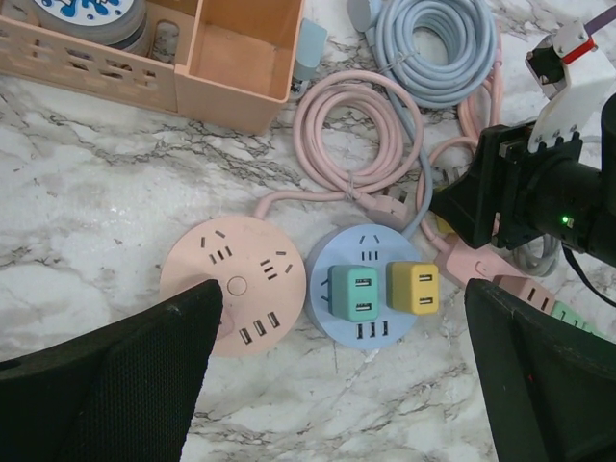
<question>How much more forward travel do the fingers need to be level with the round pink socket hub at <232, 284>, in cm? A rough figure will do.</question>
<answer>9 cm</answer>
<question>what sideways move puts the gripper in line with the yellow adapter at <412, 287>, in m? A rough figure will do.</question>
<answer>0.05 m right</answer>
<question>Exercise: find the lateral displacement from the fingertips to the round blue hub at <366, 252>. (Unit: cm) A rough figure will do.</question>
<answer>1 cm right</answer>
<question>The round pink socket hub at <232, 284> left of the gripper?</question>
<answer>Yes</answer>
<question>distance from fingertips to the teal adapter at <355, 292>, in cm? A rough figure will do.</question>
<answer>16 cm</answer>
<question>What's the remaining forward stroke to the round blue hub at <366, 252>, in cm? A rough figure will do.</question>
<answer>14 cm</answer>
